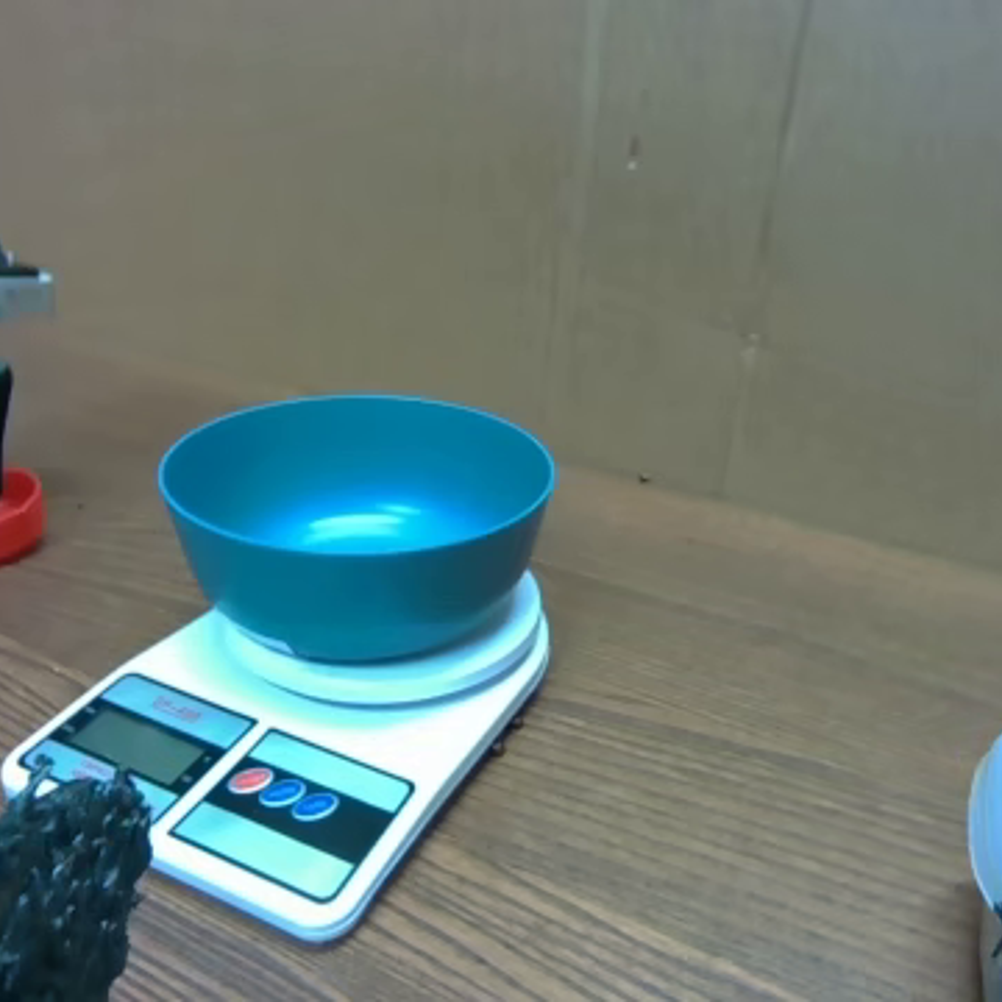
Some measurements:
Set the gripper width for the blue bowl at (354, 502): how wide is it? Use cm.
13.6 centimeters
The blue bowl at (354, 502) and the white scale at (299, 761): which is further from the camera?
the blue bowl
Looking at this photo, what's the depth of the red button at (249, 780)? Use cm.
33.0 centimeters
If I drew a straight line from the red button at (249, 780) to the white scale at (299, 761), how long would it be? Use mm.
19 millimeters
